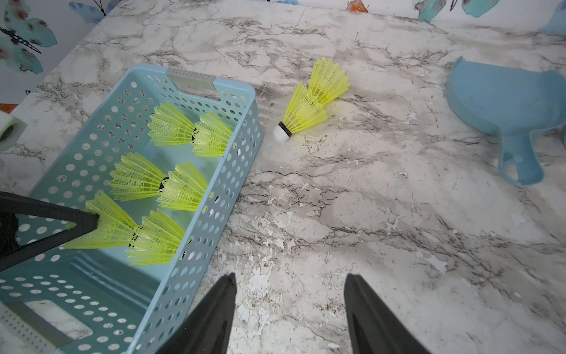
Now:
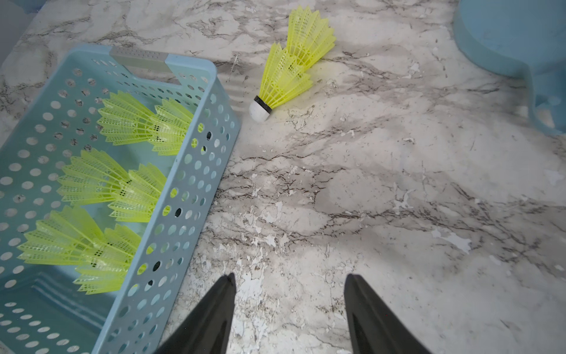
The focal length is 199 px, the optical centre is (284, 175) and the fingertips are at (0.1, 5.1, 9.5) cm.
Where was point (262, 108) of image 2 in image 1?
[284, 132]
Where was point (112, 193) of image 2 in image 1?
[152, 188]
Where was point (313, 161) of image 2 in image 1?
[322, 181]
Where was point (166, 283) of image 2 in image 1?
[194, 272]
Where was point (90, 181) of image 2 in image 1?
[134, 176]
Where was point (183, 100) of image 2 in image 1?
[217, 112]
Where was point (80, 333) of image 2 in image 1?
[116, 304]
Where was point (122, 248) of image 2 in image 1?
[159, 234]
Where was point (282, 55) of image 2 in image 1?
[306, 93]
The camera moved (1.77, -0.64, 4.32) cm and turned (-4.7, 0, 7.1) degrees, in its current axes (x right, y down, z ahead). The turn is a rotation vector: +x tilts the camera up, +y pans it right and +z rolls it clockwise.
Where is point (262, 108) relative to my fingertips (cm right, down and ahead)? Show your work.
Match in image 1: (284, 132)
Lens distortion: small
Corrected for the turn = (284, 132) rotated by (4.7, 0, -7.1) degrees = (278, 115)
Parallax in x = 278 - 262 = 16 px
Pixels from centre = 278 - 284 = -6 px
Depth = (focal length * move right - pixels from centre * move ahead) / parallax = (199 * 1.77 - (-6) * 4.32) / 16 = (352.23 - (-25.92)) / 16 = 378.15 / 16 = 23.6 cm
Right of the camera ~ -2.5 cm
Down from the camera ~ -7.4 cm
From the fingertips = (right, down, depth) - fingertips = (-2.5, -7.4, 23.6) - (0.1, 5.1, 9.5) = (-2.6, -12.5, 14.1) cm
Between the fingers? no
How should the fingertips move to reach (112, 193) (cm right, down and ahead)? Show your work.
Match in image 1: (152, 188)
Lens distortion: small
Corrected for the turn = (152, 188) rotated by (4.7, 0, -7.1) degrees = (154, 188)
Parallax in x = 154 - 112 = 42 px
Pixels from centre = 154 - 284 = -130 px
Depth = (focal length * move right - pixels from centre * move ahead) / parallax = (199 * 1.77 - (-130) * 4.32) / 42 = (352.23 - (-561.6)) / 42 = 913.83 / 42 = 21.8 cm
Right of the camera ~ -18.9 cm
Down from the camera ~ 1.8 cm
From the fingertips = (right, down, depth) - fingertips = (-18.9, 1.8, 21.8) - (0.1, 5.1, 9.5) = (-19.0, -3.3, 12.3) cm
Between the fingers? no
